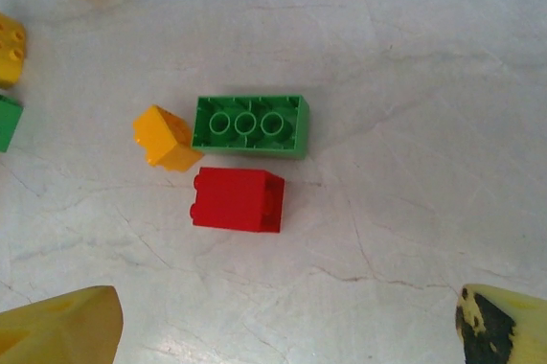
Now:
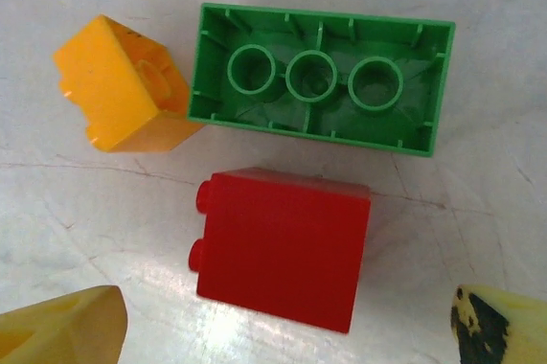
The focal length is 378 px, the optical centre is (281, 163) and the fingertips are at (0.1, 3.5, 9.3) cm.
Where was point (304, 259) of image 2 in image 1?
[240, 200]
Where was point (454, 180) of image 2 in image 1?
[324, 171]
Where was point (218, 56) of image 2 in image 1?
[206, 119]
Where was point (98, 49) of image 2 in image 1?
[152, 119]
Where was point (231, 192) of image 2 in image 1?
[208, 175]
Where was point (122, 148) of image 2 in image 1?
[161, 163]
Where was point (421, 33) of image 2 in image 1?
[289, 100]
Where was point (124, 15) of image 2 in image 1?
[163, 106]
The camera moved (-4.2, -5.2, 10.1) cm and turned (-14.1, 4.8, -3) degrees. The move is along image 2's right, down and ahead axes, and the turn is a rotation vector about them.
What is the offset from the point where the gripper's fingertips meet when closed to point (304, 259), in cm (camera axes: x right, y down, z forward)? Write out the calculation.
In image 1: (240, 200)
Lens distortion: small
Without the rotation = (240, 200) rotated by (14.1, -4.8, 3) degrees = (208, 103)
Shift in y = 103 - 259 = -156 px
Pixels from centre = 103 - 163 = -60 px
Depth = (focal length * move down - pixels from centre * move ahead) / shift = (378 * (-5.2) - (-60) * 10.1) / (-156) = (-1965.6 - (-606)) / (-156) = -1359.6 / (-156) = 8.7 cm
Right of the camera = (x - centre x) * depth / focal length = (304 - 281) * 8.7 / 378 = 0.5 cm
Down from the camera = (y - centre y) * depth / focal length = (259 - 163) * 8.7 / 378 = 2.2 cm
Offset = (right, down, depth) - fingertips = (0.5, 2.2, 8.7) - (0.1, 3.5, 9.3) = (0.4, -1.3, -0.6) cm
Would closing now pinch that exact spot? maybe
